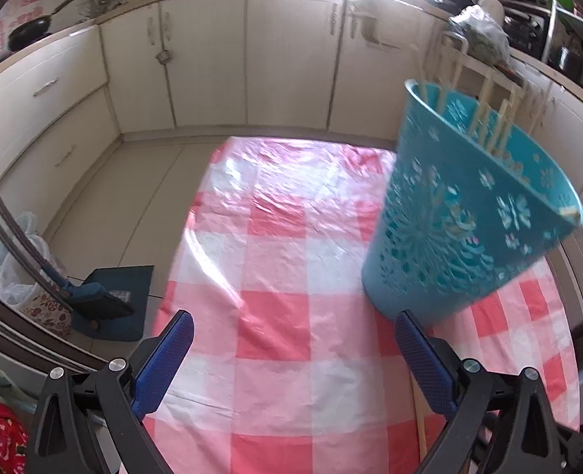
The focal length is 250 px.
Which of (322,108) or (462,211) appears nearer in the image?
(462,211)

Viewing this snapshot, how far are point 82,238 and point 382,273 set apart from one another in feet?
3.408

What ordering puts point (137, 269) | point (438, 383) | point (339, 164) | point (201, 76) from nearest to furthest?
point (438, 383) < point (339, 164) < point (137, 269) < point (201, 76)

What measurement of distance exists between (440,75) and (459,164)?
0.987m

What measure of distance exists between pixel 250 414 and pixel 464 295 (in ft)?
0.517

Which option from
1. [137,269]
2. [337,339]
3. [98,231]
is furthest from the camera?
[98,231]

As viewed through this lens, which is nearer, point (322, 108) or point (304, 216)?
point (304, 216)

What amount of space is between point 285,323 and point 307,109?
1.025 m

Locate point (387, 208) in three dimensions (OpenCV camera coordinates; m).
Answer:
(0.062, -0.019, 0.152)

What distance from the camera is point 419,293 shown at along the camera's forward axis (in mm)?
142

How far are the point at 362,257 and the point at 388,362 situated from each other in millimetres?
99

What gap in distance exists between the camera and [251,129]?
1.094 metres

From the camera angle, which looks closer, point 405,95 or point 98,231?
point 98,231

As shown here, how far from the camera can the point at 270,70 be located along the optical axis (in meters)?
0.854

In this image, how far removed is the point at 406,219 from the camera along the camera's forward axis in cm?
12.8

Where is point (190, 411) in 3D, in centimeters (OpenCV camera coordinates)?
(-7.0, 12.0, 13.1)

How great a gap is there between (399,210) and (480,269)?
0.057m

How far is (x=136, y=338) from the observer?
0.529m

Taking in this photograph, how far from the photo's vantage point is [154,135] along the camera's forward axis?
110.1 cm

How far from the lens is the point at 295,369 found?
16.0 centimetres

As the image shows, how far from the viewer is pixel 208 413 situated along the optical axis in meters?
0.133

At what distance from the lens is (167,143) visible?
43.46 inches

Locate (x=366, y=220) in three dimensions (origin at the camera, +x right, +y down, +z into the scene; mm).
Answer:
(79, -18, 256)
